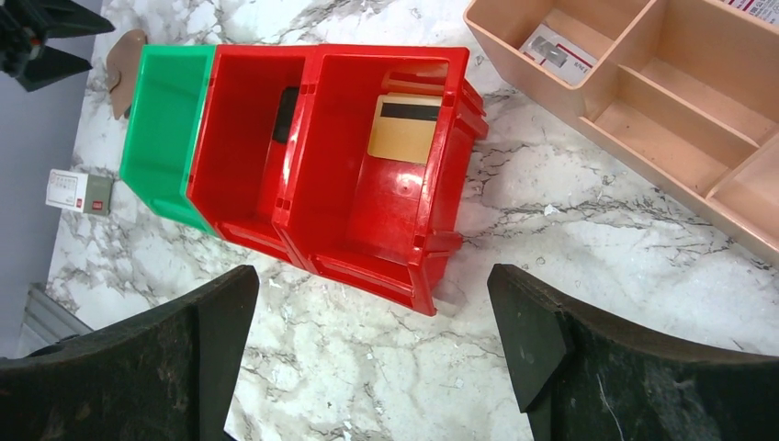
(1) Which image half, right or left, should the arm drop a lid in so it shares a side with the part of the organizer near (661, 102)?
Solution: Right.
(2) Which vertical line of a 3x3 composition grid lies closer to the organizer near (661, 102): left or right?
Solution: Right.
